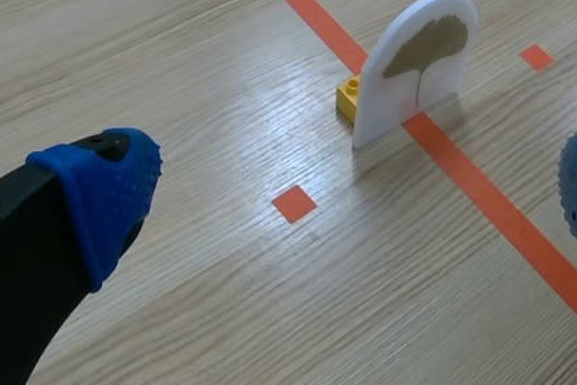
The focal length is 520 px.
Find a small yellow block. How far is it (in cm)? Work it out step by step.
Location: (348, 89)
Opposite edges: (344, 116), (349, 78)
Span in the image = sqrt((349 - 344)**2 + (116 - 78)**2) = 38 px
Real span ~ 2.6 cm
Depth = focal length * real span / span in the image = 520 * 2.6 / 38 = 35.6 cm
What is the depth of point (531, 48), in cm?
39.4
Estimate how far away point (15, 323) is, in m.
0.075
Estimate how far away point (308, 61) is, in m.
0.378
